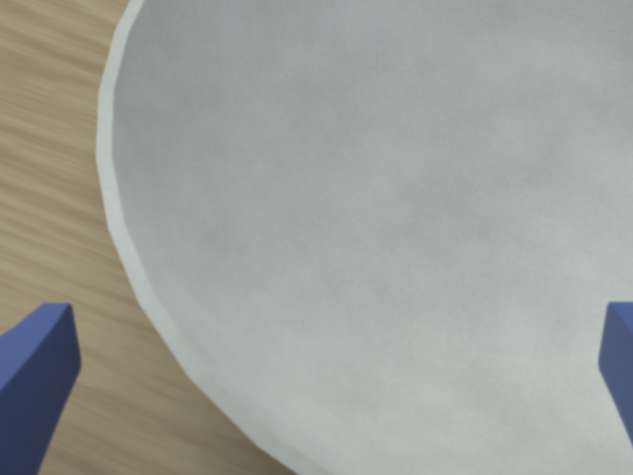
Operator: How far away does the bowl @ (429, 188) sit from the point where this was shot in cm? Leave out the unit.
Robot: 21.2
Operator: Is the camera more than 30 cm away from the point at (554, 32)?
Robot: No
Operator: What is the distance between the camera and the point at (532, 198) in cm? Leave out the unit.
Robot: 20.9
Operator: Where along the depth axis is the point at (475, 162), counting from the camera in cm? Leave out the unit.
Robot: 21.5
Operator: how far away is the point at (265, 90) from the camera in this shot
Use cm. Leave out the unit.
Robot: 20.5
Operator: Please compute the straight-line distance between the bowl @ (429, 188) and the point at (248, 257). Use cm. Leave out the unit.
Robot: 5.8
